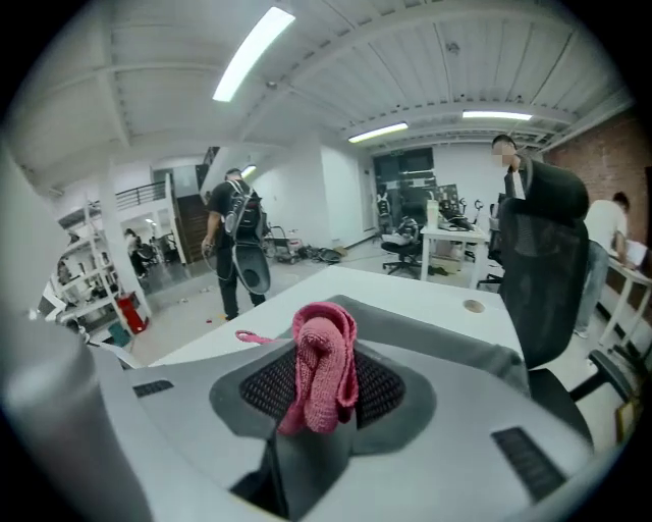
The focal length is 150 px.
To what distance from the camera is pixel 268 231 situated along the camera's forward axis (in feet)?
13.587

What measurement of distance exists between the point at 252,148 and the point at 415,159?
433.8 centimetres

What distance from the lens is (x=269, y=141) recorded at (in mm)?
2767

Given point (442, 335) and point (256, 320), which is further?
point (256, 320)

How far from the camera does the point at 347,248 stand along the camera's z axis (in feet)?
12.497

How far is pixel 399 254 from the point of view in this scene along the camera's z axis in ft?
7.020

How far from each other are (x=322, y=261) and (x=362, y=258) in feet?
2.675

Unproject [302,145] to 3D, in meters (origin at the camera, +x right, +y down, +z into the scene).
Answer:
(-0.499, -2.649, 2.897)

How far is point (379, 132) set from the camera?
225.5cm

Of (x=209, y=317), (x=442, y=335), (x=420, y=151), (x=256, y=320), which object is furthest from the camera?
(x=420, y=151)

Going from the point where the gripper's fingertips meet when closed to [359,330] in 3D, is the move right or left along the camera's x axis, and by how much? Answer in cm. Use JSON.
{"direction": "right", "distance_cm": 4.9}

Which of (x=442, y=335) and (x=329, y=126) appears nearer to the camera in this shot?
(x=442, y=335)

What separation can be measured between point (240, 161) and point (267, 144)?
1.440 meters

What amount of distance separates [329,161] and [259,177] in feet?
8.153

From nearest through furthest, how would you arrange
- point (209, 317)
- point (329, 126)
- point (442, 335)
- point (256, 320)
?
point (442, 335)
point (256, 320)
point (209, 317)
point (329, 126)

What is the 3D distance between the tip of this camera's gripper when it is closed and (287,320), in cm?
27.9

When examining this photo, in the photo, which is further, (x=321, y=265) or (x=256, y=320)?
(x=321, y=265)

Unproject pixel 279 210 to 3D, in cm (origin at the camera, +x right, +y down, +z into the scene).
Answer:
(-123.3, -148.8, 401.0)

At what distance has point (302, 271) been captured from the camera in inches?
110.36

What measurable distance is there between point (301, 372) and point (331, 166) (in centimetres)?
363.6

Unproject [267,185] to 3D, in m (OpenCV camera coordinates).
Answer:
(-1.654, -2.309, 4.023)

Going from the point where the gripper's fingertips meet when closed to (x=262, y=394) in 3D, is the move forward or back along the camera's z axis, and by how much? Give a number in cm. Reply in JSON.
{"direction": "back", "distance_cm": 4.4}

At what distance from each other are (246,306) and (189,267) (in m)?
3.017

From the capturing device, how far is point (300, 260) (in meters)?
3.386

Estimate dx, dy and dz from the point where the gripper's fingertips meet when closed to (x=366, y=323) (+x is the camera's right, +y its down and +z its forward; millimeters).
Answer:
(58, 20, 73)

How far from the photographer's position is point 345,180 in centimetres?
341.9

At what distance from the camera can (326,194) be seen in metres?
3.008
